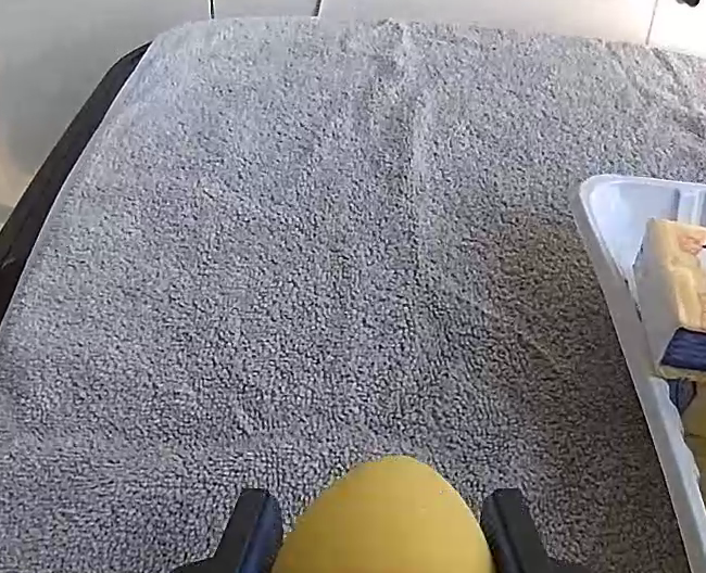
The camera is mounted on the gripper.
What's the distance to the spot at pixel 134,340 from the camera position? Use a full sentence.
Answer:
The estimated depth of the spot at pixel 134,340 from the camera is 0.23 metres.
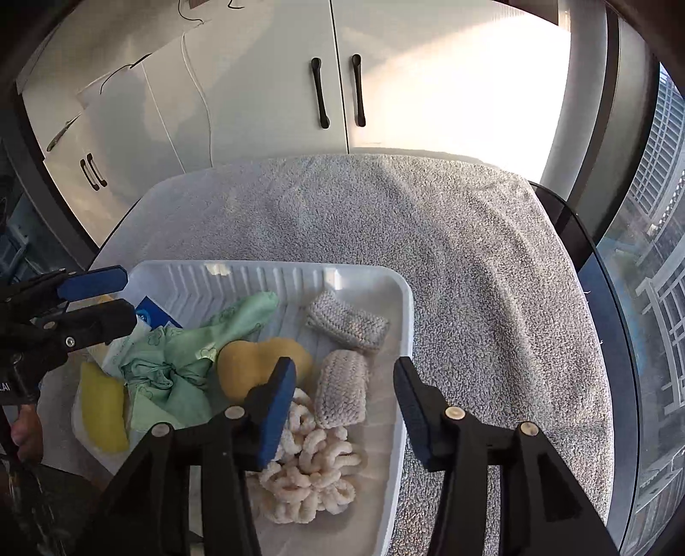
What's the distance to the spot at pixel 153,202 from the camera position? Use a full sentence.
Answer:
The estimated depth of the spot at pixel 153,202 from the camera is 0.36 metres.
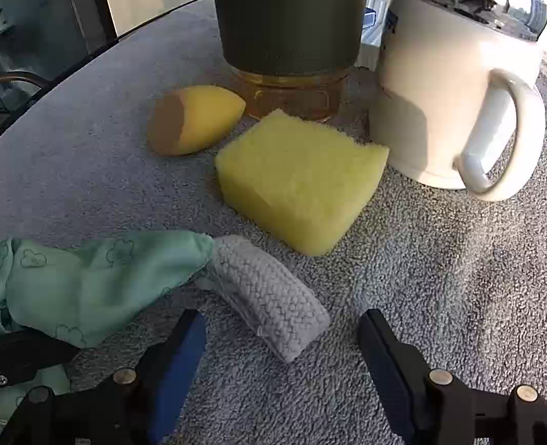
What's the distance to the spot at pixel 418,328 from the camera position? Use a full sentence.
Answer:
The estimated depth of the spot at pixel 418,328 from the camera is 0.12 metres.
